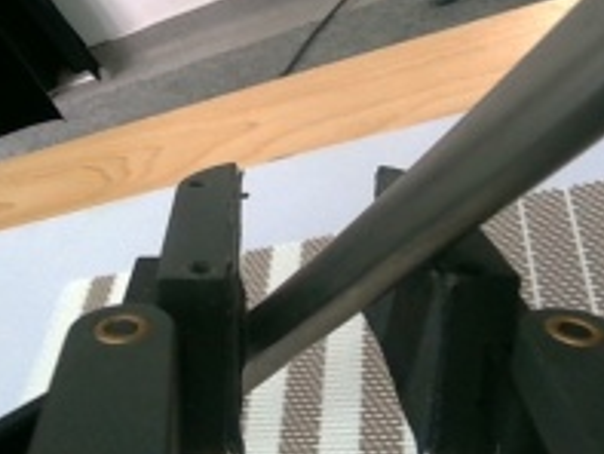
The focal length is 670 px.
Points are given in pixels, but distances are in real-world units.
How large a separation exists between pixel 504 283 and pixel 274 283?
14.6 centimetres

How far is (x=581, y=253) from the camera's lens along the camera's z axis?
18.4 cm

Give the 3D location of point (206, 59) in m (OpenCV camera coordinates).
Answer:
(-0.252, -0.441, 1.723)

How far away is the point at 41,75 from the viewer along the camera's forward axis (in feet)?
6.211

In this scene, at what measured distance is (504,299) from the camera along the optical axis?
8.0 cm

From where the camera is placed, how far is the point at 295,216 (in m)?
0.238

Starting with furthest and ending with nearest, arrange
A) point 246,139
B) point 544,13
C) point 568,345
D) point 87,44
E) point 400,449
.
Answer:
point 87,44 → point 246,139 → point 544,13 → point 400,449 → point 568,345

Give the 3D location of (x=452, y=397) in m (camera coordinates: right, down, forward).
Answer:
(0.018, 0.021, 0.084)

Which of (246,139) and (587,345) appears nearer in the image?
(587,345)

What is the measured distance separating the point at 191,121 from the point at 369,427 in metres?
0.215

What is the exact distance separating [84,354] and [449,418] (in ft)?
0.148

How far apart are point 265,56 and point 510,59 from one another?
4.544 ft

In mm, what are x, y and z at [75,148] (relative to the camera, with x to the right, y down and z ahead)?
(-134, -46, 382)

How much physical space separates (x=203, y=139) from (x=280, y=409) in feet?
0.573

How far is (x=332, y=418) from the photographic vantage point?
0.182m

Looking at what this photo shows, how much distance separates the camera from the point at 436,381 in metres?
0.084

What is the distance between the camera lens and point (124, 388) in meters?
0.064

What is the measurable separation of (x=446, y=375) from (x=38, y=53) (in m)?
1.984

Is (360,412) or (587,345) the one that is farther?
(360,412)

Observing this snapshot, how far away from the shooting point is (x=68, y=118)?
1857 mm

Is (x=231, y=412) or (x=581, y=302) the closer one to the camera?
(x=231, y=412)

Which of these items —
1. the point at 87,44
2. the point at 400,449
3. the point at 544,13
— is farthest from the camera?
the point at 87,44

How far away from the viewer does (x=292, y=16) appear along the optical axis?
1.667 metres
